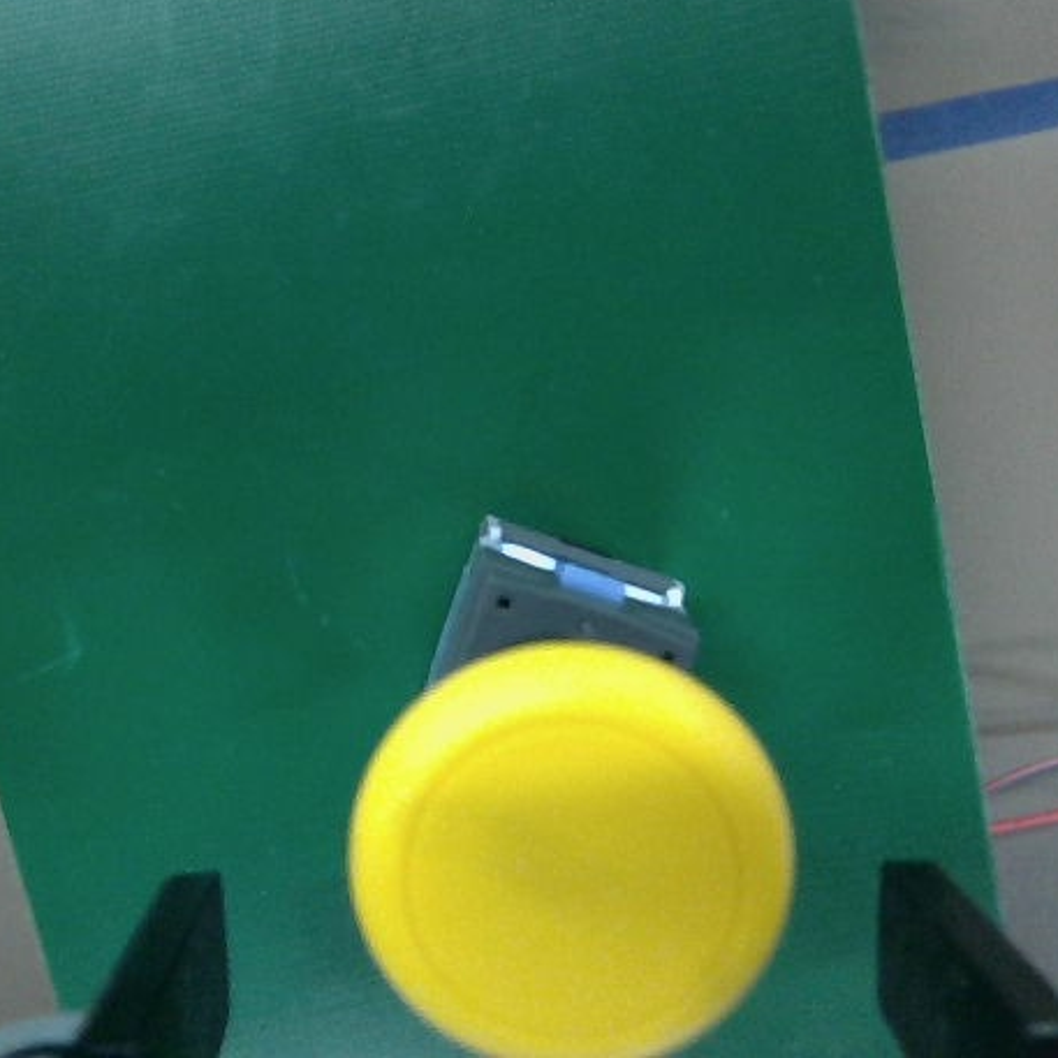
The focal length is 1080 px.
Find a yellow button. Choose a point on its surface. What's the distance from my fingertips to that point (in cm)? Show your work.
Where the fingertips would meet: at (544, 890), depth ≈ 16.0 cm
Yellow button: at (570, 848), depth ≈ 12.9 cm
Forward = object depth - fingertip depth = 12.9 - 16.0 = -3.1 cm
Right of the fingertips ≈ 0.1 cm
Down from the fingertips ≈ -1.6 cm
Distance = √(forward² + right² + down²) = √((-3.1)² + 0.1² + (-1.6)²) = 3.5 cm
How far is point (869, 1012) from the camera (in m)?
0.17
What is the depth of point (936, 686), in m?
0.16
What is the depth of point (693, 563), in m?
0.16
